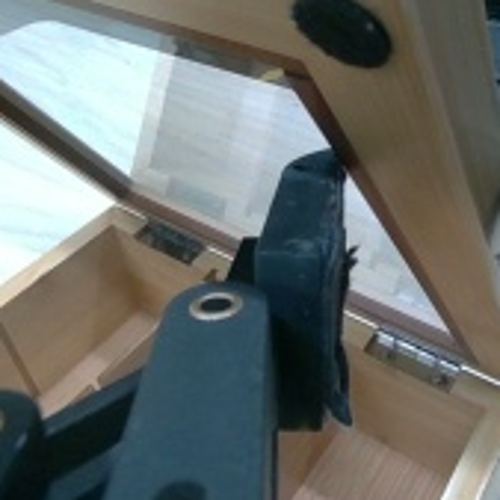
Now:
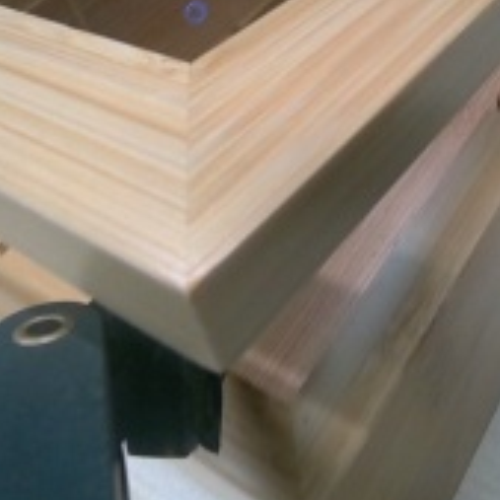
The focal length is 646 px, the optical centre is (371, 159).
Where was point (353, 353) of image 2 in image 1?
out of view
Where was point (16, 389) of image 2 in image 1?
on the gripper
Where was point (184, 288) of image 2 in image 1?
on the gripper
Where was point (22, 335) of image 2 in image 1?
on the gripper
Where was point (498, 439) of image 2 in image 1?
out of view
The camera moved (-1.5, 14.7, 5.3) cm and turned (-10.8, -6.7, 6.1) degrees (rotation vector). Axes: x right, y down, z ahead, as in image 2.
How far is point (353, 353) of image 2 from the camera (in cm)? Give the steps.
In image 1: out of view, so can't triangulate
Depth by eye: about 8.0 cm
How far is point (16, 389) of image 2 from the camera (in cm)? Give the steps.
In image 1: it moves with the camera, so can't triangulate
Depth by eye: about 5.5 cm
